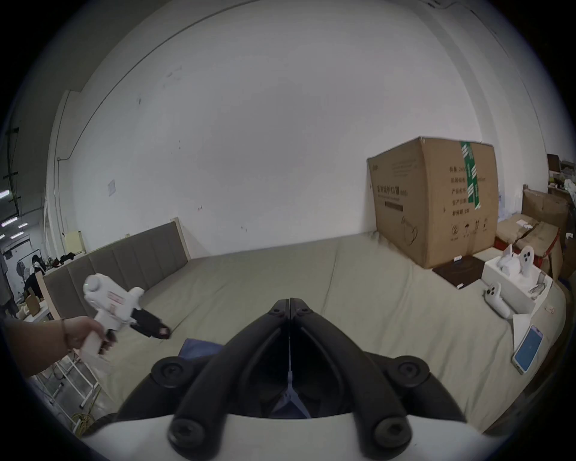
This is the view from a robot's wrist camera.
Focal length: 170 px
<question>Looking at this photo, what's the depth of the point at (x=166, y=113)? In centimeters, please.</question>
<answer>103.7</answer>
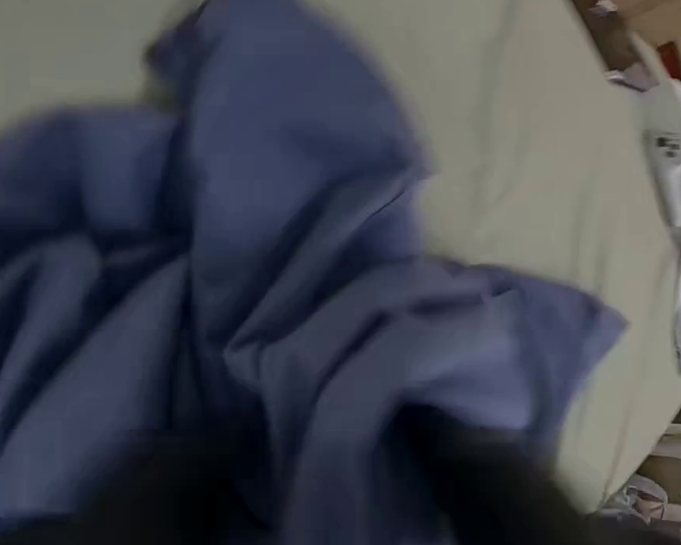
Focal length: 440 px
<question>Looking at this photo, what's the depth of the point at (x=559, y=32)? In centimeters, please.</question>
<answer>34.2</answer>
